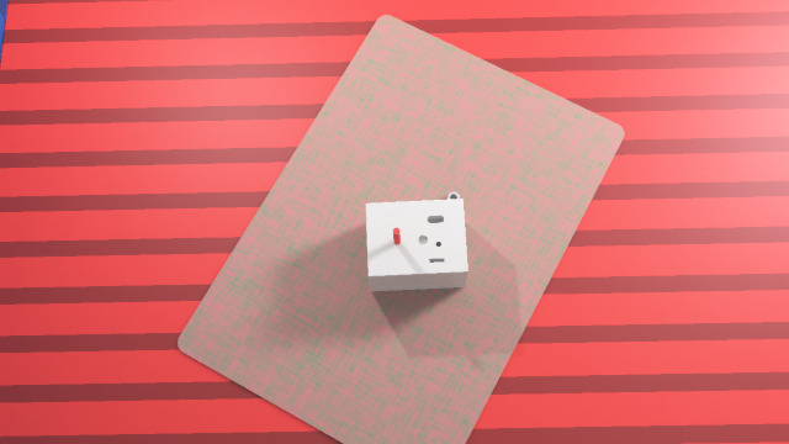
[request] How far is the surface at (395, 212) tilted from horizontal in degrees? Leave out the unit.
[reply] 0
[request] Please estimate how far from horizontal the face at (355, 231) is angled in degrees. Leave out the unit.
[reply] 0
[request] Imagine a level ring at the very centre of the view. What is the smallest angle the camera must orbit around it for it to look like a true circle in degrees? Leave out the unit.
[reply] 18
